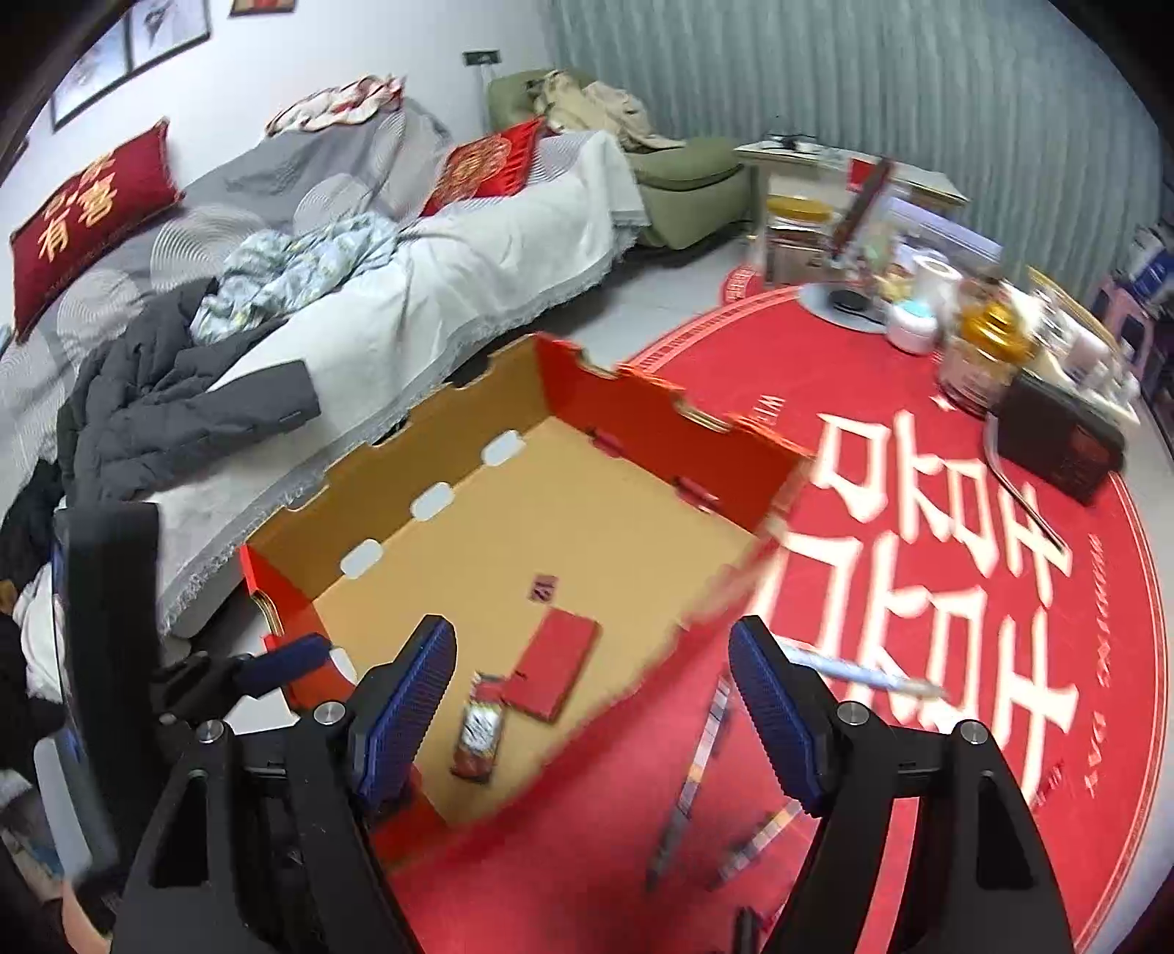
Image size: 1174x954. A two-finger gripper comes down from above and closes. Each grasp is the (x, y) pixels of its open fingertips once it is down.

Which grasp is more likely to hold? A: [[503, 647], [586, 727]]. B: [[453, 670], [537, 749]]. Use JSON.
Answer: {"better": "B", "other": "blocked"}

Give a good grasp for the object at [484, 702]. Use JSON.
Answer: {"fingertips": [[467, 675], [537, 743]]}

